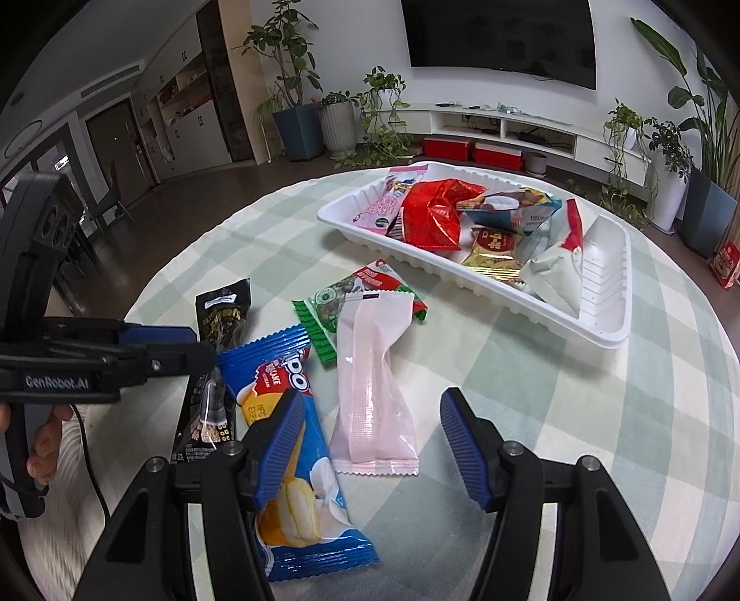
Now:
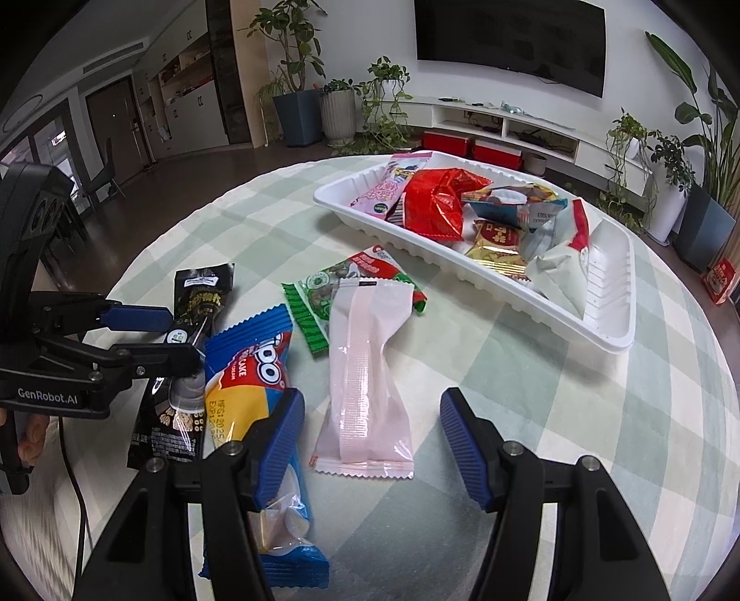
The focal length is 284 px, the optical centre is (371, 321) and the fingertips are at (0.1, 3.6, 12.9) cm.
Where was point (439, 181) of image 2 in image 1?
[435, 193]
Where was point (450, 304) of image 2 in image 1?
[451, 312]
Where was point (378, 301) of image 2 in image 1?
[380, 312]
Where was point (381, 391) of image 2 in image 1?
[384, 395]
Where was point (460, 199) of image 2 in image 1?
[456, 209]
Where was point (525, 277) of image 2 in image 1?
[520, 280]
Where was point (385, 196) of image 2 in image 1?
[386, 210]
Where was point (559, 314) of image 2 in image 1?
[553, 314]
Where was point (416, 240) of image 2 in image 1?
[414, 252]
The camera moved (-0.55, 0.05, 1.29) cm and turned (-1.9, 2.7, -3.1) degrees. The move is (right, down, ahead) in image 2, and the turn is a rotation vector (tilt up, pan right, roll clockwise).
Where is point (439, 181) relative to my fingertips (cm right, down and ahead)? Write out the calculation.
Match in image 1: (435, 193)
Lens distortion: too large to triangulate
Depth ~ 20.7 cm
Right of the camera ~ 5.5 cm
Down from the camera ~ -11.4 cm
Offset = (right, down, depth) - fingertips = (5.5, -11.4, 20.7) - (0.1, 3.6, 12.9) = (5.4, -15.0, 7.8) cm
Between the fingers? no
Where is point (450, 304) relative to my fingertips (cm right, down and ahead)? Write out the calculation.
Match in image 1: (451, 312)
Lens distortion: too large to triangulate
Depth ~ 18.1 cm
Right of the camera ~ 5.2 cm
Down from the camera ~ -1.1 cm
Offset = (right, down, depth) - fingertips = (5.2, -1.1, 18.1) - (0.1, 3.6, 12.9) = (5.1, -4.7, 5.2) cm
Between the fingers? no
